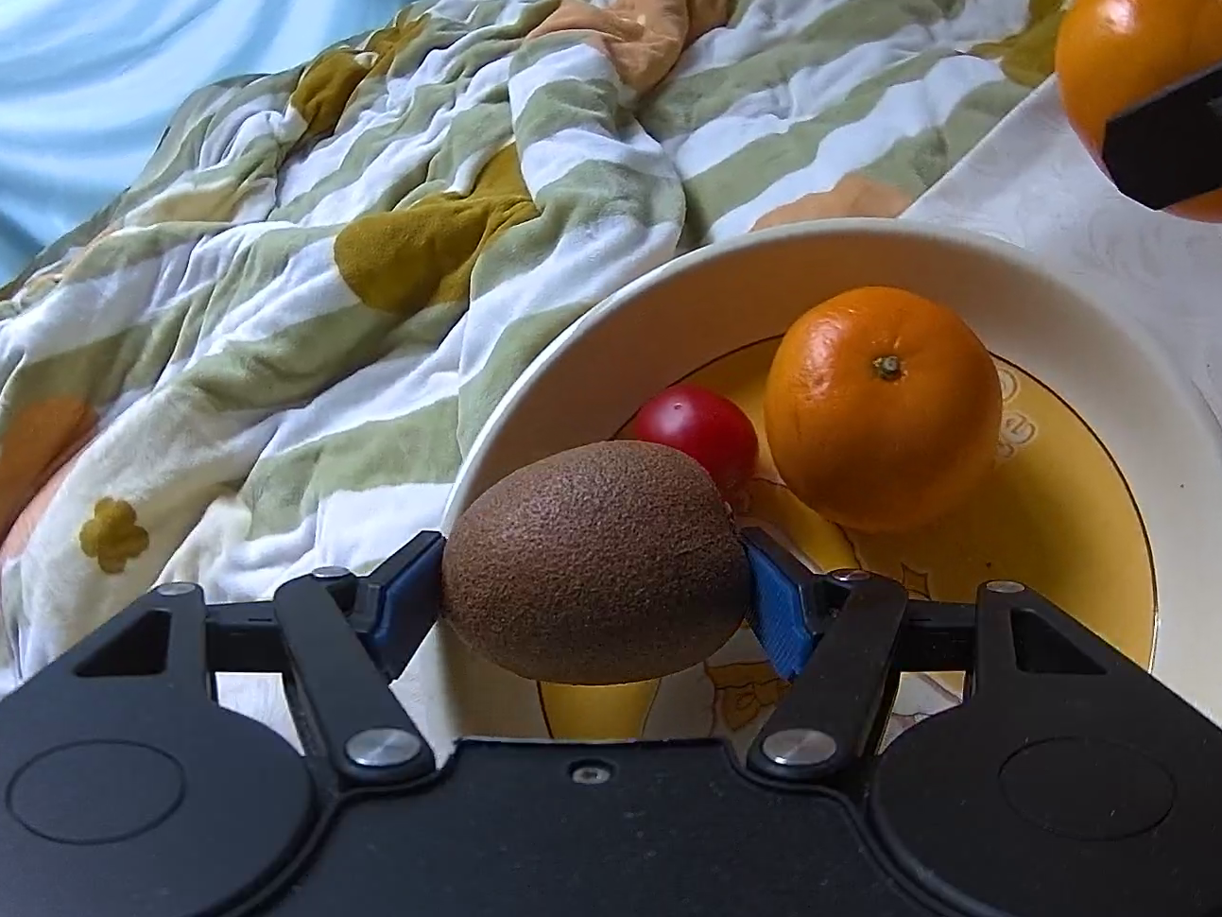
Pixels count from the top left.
If the kiwi is struck on the side facing away from the small orange at (883, 395), which way does it get knocked from the camera's view, left or right?
Answer:
right
A cursor meant for the small orange at (883, 395) was placed on the kiwi by mistake. Which direction, as seen in this photo, corrects it: right or left?
Answer:
right
If your eyes travel up the frame, which of the kiwi or the small orange at (883, 395) is the final one they meet?
Answer:
the small orange
